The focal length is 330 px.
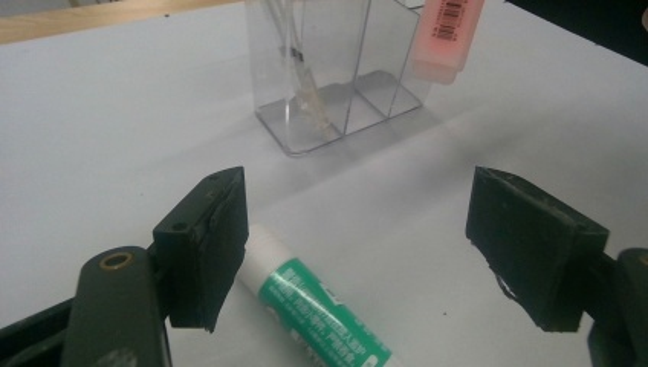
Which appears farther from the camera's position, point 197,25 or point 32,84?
point 197,25

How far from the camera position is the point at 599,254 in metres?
0.066

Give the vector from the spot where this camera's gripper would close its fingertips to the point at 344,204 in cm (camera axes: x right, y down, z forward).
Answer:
(0.3, 1.0, 9.0)

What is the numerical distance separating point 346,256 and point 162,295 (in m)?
0.122

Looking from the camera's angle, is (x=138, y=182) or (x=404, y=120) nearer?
(x=138, y=182)

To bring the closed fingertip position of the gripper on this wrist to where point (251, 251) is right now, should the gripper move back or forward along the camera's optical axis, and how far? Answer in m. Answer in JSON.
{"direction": "forward", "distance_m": 0.040}

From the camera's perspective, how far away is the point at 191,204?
0.250ft

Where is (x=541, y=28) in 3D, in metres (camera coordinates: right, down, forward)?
(0.261, -0.186, 0.394)

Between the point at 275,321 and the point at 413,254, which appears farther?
the point at 413,254

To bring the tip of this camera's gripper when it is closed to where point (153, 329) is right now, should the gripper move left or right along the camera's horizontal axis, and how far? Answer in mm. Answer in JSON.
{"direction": "left", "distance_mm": 35}

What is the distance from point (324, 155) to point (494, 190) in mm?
148

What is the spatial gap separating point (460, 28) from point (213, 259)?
0.149m

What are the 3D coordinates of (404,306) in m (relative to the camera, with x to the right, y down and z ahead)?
(0.040, 0.061, 0.165)

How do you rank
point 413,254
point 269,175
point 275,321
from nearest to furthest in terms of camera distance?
point 275,321 < point 413,254 < point 269,175

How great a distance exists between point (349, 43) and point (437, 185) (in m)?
0.106

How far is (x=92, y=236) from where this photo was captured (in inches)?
6.89

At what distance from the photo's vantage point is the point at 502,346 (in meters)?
0.156

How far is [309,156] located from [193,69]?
13.8 centimetres

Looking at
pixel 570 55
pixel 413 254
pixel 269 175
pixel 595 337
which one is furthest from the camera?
pixel 570 55

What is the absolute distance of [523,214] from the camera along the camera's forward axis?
7.8 cm

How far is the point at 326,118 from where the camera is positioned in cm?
21.3

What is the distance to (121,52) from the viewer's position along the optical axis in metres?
0.286

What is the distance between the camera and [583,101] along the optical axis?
0.979 feet

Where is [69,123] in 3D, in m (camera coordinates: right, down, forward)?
(-0.176, -0.042, 0.227)

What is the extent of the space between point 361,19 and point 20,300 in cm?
21.0

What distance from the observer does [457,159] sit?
23.5cm

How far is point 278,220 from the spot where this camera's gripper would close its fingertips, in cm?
8.9
